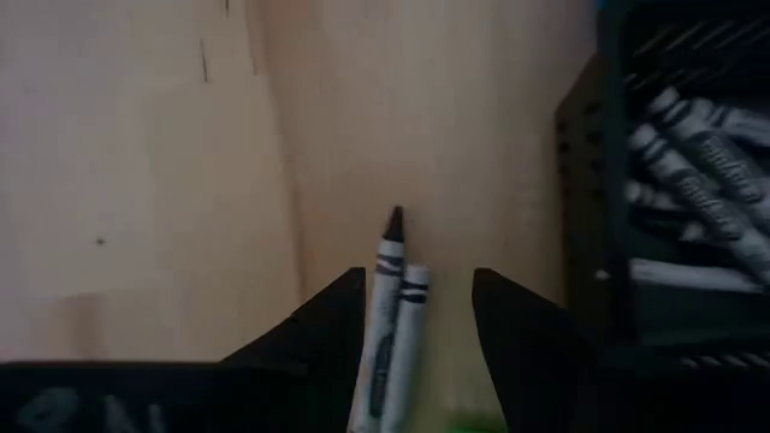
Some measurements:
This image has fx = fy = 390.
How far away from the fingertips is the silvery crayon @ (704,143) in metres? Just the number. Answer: 0.098
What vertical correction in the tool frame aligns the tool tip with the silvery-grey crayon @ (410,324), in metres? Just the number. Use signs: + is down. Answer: 0.021
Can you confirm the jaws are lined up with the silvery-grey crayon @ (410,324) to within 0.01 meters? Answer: No
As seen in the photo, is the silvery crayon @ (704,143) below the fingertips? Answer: No
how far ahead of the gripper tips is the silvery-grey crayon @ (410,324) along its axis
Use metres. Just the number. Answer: 0.013
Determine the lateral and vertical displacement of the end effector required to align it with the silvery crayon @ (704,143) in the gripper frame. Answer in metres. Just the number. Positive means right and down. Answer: 0.088, -0.037
